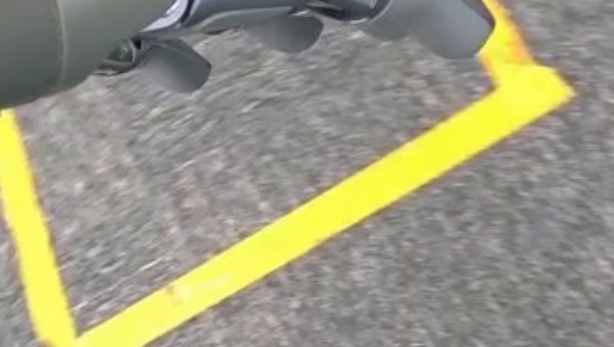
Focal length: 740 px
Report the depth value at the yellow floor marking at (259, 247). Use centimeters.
Approx. 40.6 cm.
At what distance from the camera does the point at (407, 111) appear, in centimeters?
Approx. 40.8 cm.
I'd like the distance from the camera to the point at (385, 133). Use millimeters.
Approx. 407 mm.
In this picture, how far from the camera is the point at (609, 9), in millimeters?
Approx. 394 mm.
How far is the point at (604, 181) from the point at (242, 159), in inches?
Approx. 7.7 in.
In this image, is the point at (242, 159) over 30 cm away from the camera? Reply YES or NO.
YES.
